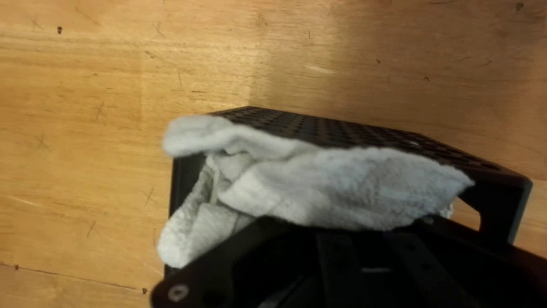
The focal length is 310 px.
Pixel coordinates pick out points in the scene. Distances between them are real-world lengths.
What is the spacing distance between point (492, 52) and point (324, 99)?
0.412 feet

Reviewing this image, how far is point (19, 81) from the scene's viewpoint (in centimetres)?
28.1

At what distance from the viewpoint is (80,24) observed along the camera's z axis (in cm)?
26.6

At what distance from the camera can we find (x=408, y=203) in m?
0.111

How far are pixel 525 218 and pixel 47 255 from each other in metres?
0.423

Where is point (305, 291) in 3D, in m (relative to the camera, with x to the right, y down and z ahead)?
(0.009, 0.038, 0.087)

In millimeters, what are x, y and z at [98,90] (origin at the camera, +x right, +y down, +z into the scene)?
(-153, -57, 273)

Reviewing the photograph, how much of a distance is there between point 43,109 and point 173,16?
147 mm

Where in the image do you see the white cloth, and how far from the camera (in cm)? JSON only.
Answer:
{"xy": [351, 183], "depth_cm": 10.7}

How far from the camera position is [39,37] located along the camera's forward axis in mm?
272

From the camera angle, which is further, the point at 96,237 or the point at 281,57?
the point at 96,237

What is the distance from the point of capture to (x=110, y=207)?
11.35 inches

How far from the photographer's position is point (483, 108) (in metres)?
0.236

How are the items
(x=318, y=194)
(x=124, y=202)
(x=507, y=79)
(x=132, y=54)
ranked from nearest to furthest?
(x=318, y=194) → (x=507, y=79) → (x=132, y=54) → (x=124, y=202)

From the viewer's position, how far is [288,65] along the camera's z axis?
0.249 metres

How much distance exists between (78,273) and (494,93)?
0.394 meters

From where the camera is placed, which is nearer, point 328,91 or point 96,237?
point 328,91

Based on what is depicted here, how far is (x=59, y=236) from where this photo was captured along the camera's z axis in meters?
0.300
